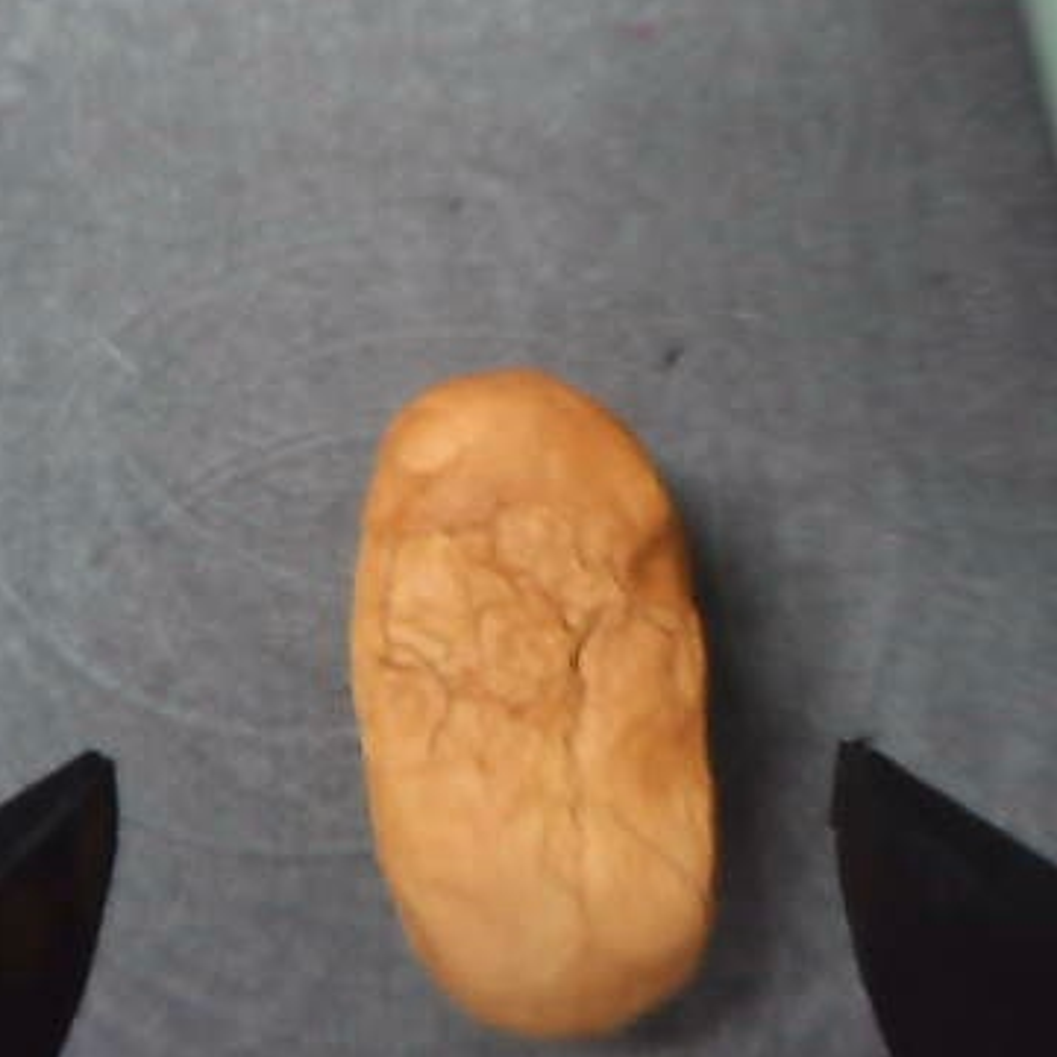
Measure the width of the potato seen at (x=524, y=618) from the image. Answer in mm. Number only.
47
Length of the potato seen at (x=524, y=618) in mm? Number only.
91
How far does the potato seen at (x=524, y=618) lie from the point of view of this shot in mm? Number only.
181
